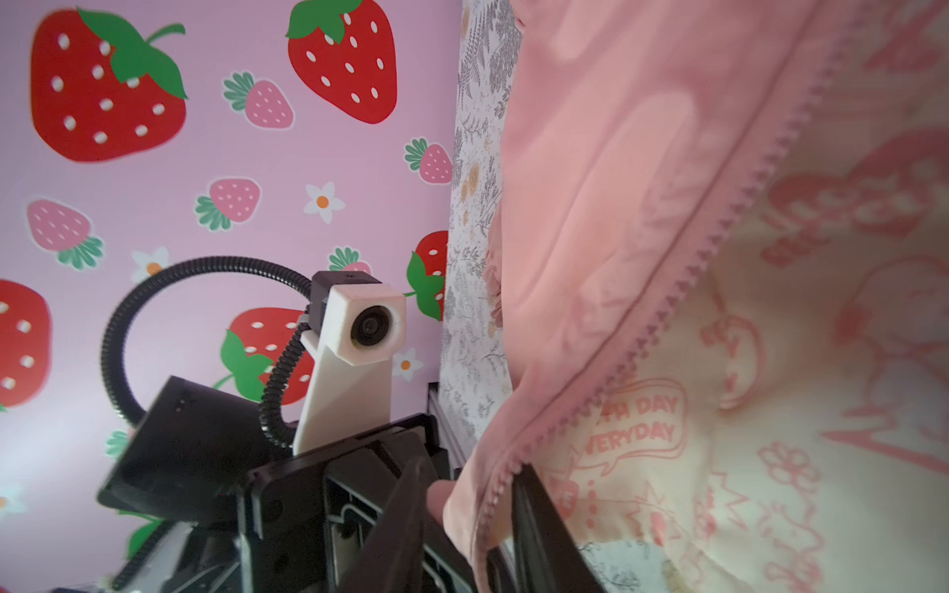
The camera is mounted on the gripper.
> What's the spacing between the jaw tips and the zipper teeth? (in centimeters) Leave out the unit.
1.5
